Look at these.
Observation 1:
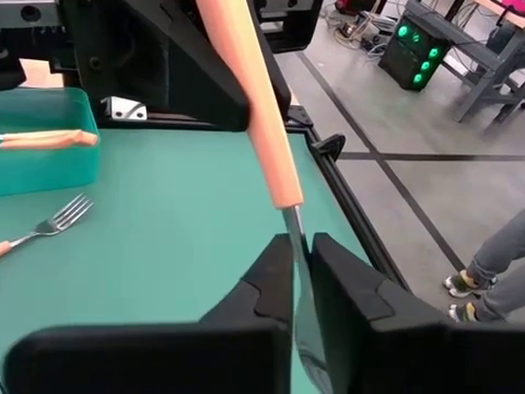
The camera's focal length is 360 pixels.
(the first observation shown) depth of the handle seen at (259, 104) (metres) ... 0.108
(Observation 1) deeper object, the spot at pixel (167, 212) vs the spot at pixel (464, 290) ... spot at pixel (464, 290)
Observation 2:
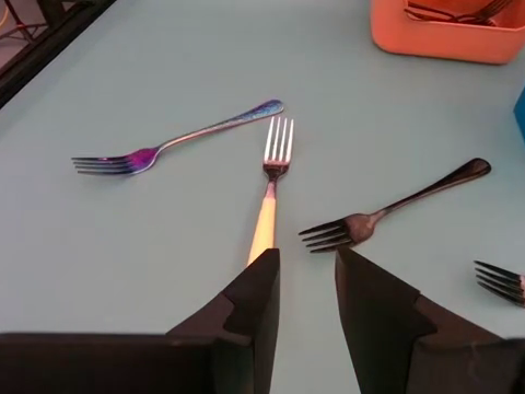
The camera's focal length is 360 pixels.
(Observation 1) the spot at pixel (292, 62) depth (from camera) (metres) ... 3.027
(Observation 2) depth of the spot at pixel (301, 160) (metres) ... 0.328
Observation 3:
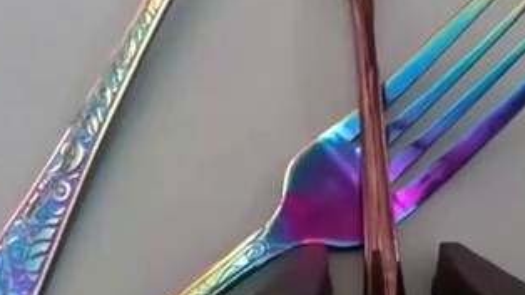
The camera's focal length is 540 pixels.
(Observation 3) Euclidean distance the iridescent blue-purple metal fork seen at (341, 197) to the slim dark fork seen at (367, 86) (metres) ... 0.024
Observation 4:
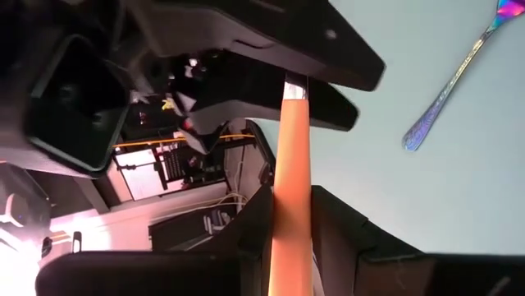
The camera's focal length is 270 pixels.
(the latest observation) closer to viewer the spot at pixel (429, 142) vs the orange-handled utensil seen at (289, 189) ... orange-handled utensil seen at (289, 189)
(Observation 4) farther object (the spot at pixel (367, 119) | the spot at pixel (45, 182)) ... spot at pixel (45, 182)
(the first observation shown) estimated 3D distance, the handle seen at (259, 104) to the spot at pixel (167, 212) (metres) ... 0.370
